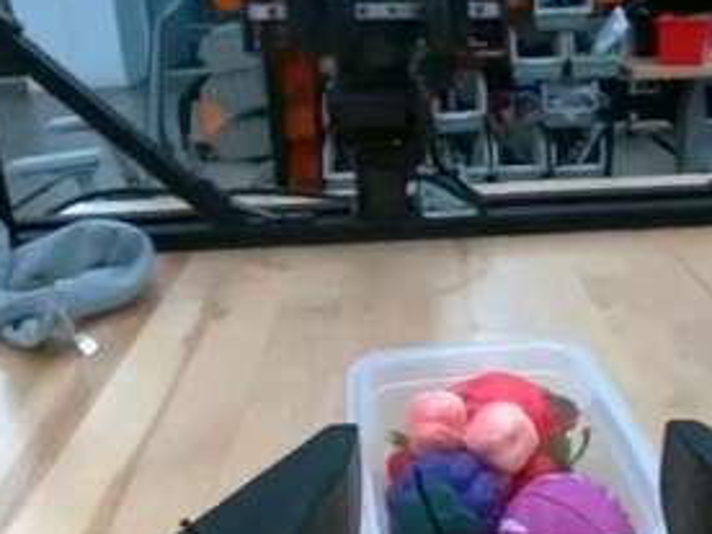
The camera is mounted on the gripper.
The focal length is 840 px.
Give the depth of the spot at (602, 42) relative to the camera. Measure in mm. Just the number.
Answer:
2336
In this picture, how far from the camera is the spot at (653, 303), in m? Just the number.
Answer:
0.600
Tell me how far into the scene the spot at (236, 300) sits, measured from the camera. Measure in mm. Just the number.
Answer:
678
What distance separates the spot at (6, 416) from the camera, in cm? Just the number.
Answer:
54.9
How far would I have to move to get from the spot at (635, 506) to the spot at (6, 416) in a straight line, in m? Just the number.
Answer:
0.401
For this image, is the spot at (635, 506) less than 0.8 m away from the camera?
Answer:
yep
